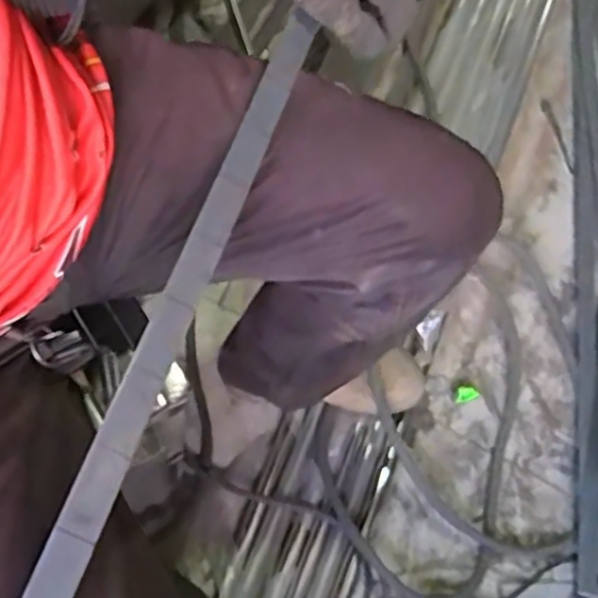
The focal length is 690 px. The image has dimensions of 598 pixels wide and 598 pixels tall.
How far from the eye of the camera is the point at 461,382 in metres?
1.001

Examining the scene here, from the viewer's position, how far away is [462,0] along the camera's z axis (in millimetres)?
1317

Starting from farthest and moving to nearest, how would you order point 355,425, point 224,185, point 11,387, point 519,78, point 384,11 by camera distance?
point 519,78, point 355,425, point 384,11, point 224,185, point 11,387

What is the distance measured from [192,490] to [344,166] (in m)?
0.529

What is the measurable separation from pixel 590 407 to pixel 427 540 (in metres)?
0.300

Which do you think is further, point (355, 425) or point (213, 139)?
point (355, 425)

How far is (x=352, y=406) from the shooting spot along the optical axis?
935mm

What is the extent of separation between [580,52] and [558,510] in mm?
817

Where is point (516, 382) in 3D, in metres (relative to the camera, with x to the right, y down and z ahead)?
(0.301, 0.121, 1.024)

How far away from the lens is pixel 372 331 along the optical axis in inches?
24.57

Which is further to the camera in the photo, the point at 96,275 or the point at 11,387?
the point at 96,275

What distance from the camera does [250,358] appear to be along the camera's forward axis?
0.819 m

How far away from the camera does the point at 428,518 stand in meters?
0.919

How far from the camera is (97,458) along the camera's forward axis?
36.1 cm

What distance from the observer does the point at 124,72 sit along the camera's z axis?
0.489 meters

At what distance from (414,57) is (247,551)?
85.1cm

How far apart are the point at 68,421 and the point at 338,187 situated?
0.250 m

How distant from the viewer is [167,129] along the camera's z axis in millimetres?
488

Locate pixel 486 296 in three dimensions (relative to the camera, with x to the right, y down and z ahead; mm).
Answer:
(270, 0, 1074)

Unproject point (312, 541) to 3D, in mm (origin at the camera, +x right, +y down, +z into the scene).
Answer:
(16, 307, 862)

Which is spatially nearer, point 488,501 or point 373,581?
point 373,581

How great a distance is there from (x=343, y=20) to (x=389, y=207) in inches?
6.00

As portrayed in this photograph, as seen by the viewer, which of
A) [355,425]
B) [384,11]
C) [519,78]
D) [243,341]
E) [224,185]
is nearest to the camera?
[224,185]
